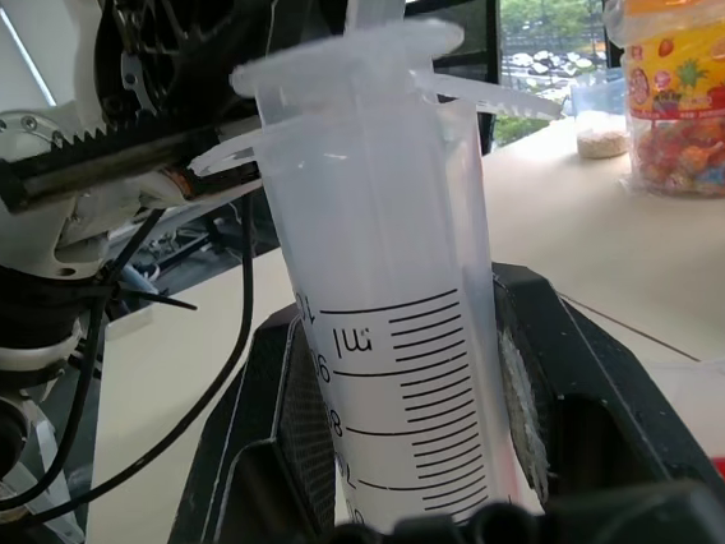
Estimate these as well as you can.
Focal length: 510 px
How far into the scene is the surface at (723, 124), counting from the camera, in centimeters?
43.3 cm
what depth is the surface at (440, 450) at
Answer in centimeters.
7.9 cm
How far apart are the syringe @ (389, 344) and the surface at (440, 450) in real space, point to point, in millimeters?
20 mm
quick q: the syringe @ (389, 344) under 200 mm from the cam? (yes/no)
yes
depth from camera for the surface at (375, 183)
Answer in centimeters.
6.8 cm
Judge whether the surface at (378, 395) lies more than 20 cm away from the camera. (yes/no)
no
